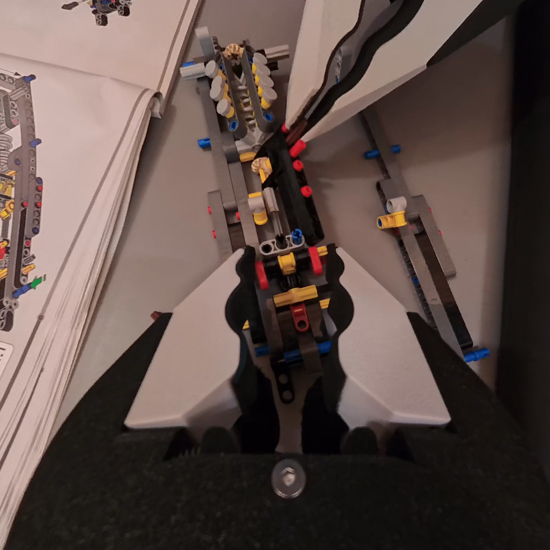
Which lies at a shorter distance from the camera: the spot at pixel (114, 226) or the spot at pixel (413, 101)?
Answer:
the spot at pixel (114, 226)
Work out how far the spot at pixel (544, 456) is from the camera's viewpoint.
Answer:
11.7 cm
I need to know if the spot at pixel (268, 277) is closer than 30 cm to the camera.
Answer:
yes
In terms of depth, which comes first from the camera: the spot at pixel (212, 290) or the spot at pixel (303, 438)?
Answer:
the spot at pixel (212, 290)
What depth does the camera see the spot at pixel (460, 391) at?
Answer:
6.5 cm
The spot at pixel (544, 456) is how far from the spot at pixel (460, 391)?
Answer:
10.8 cm
